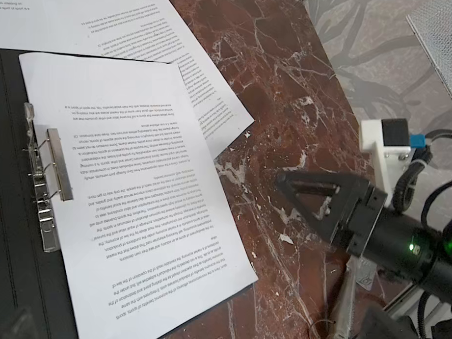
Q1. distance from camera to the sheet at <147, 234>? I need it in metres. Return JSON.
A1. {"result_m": 0.355}

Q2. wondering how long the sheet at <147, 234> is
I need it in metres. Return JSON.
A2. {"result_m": 0.297}

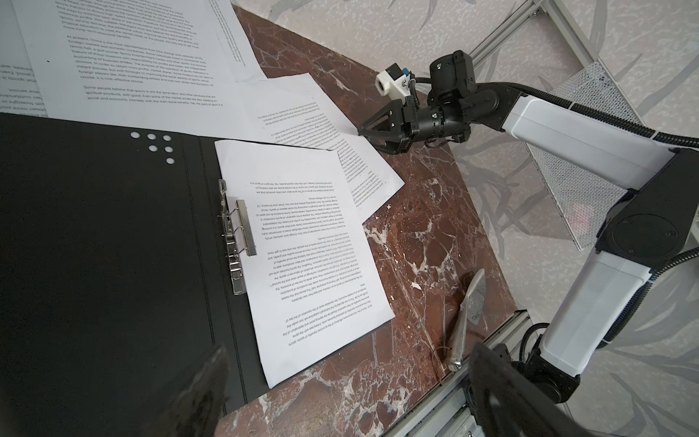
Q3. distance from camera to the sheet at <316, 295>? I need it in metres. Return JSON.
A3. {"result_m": 0.342}

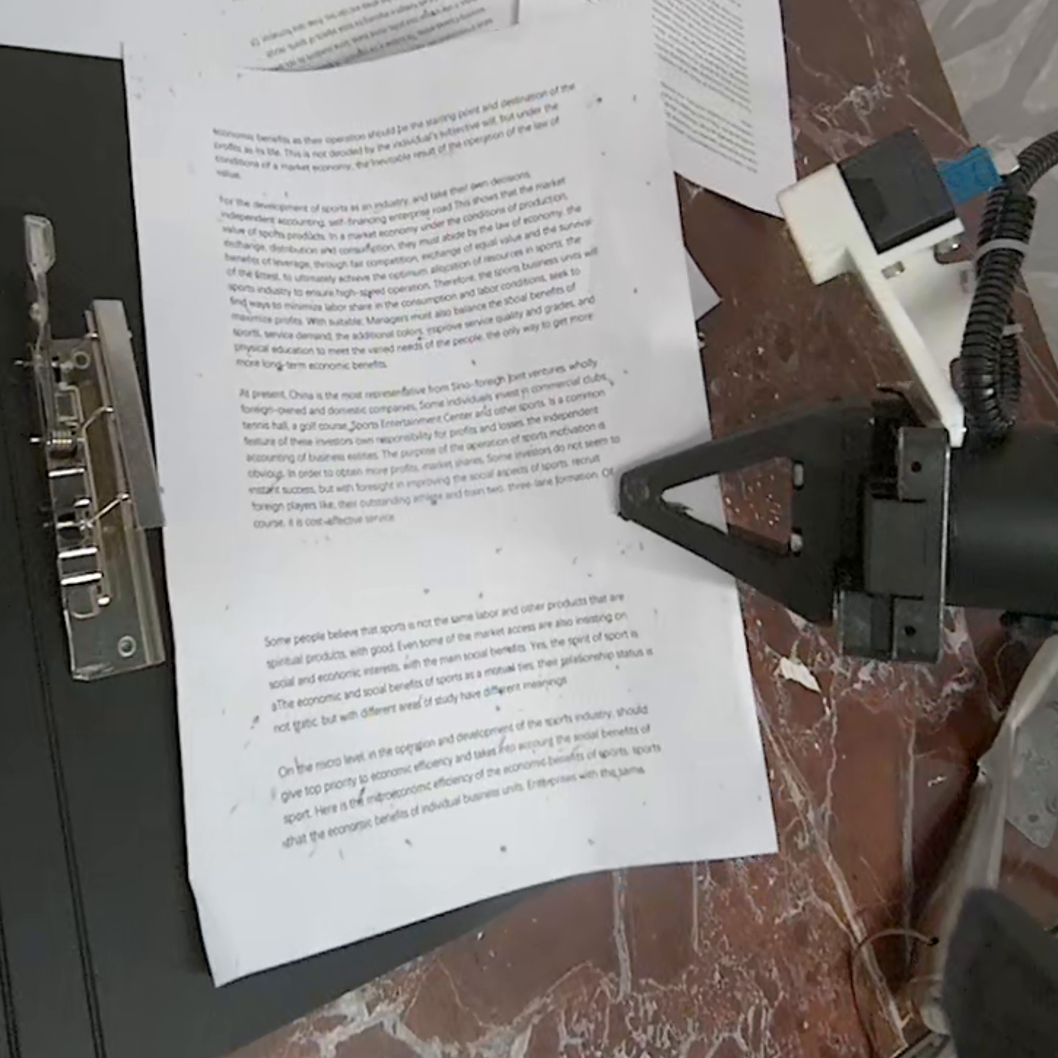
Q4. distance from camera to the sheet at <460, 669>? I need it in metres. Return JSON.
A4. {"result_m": 0.357}

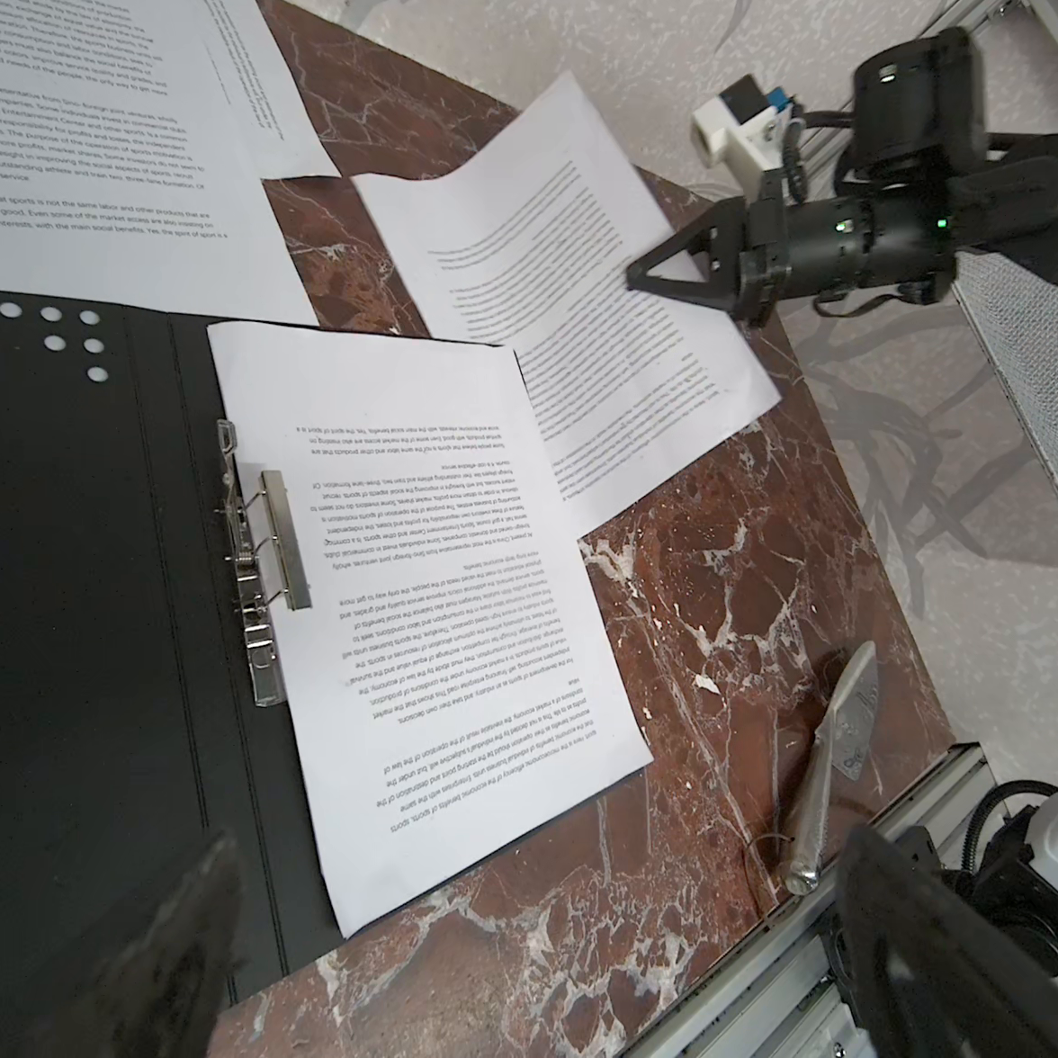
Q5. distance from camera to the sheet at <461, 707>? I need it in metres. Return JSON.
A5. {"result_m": 0.341}

